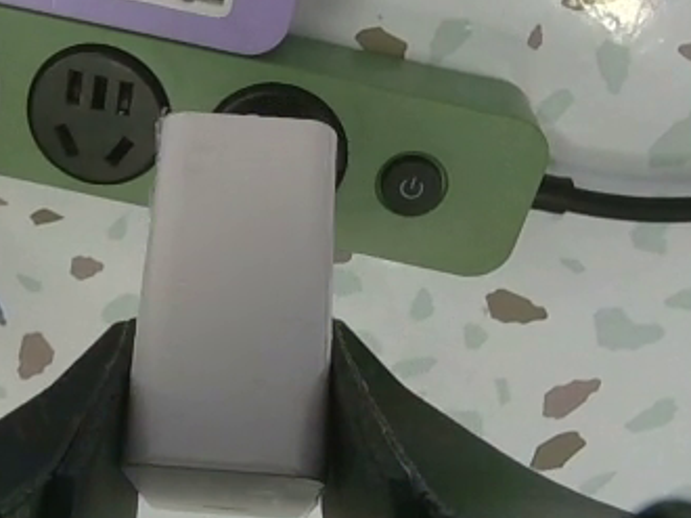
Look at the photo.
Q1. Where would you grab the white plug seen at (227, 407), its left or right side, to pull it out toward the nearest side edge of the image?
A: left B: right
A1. A: left

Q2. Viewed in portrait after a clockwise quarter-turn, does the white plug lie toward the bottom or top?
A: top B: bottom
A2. A: top

